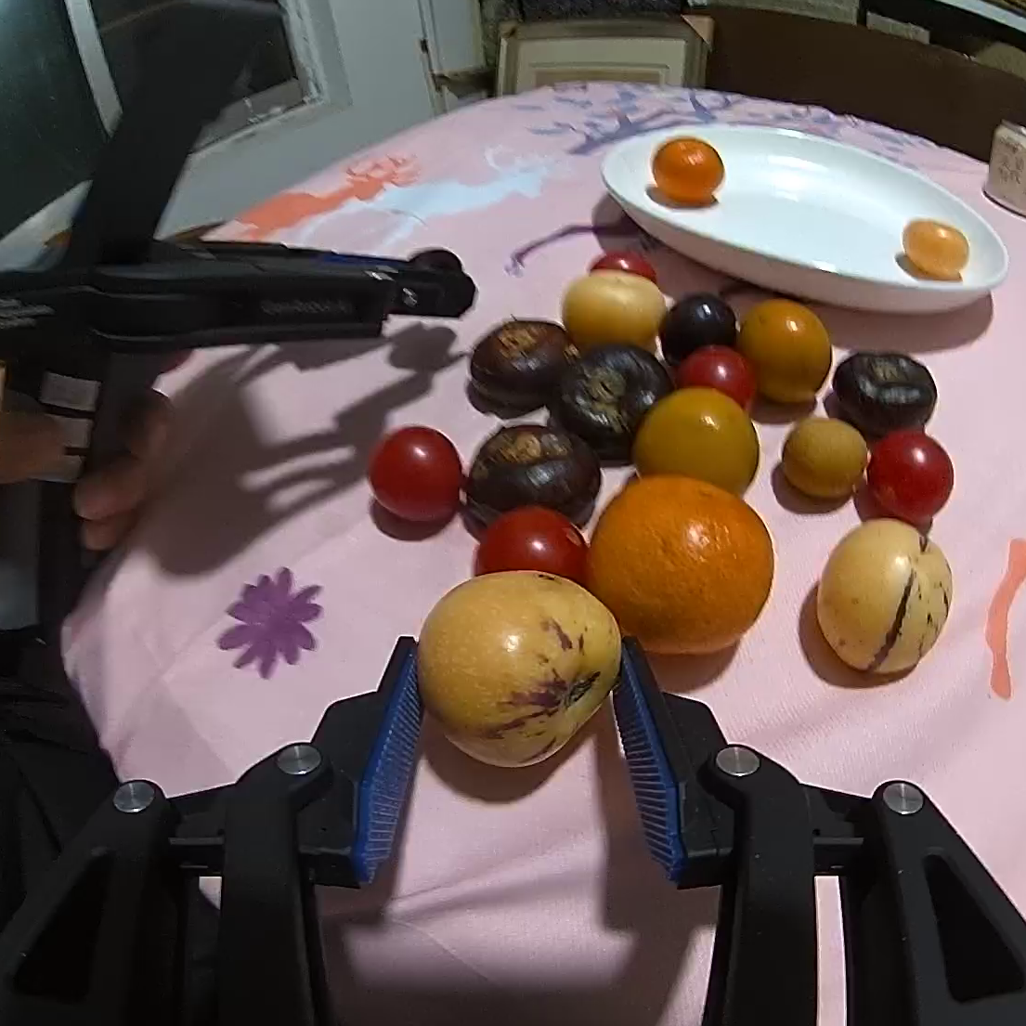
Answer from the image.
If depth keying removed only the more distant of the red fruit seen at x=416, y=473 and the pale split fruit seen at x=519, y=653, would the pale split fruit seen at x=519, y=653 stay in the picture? yes
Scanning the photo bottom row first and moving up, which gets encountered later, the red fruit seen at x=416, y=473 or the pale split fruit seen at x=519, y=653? the red fruit
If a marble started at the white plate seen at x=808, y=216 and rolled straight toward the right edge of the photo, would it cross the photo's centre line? no
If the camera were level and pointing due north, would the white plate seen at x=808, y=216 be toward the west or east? east
